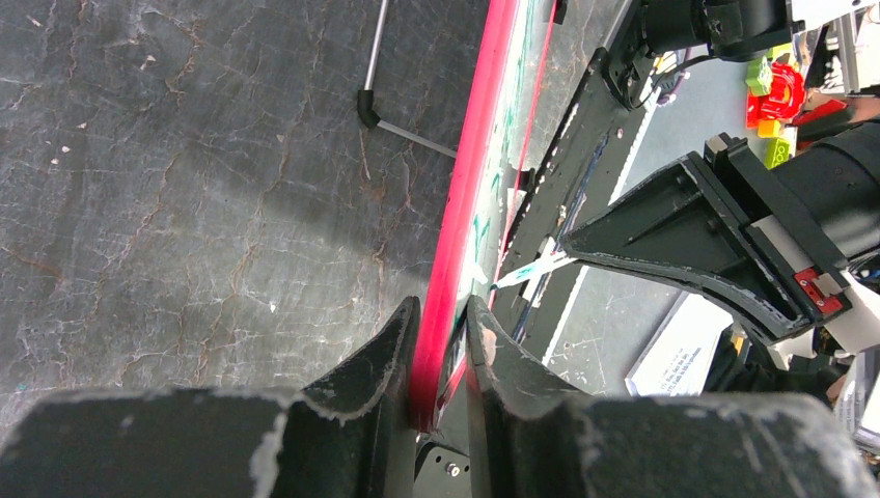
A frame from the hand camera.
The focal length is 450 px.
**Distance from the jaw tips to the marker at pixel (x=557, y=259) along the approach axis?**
Around 3.7 in forward.

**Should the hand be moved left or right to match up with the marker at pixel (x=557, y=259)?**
Right.

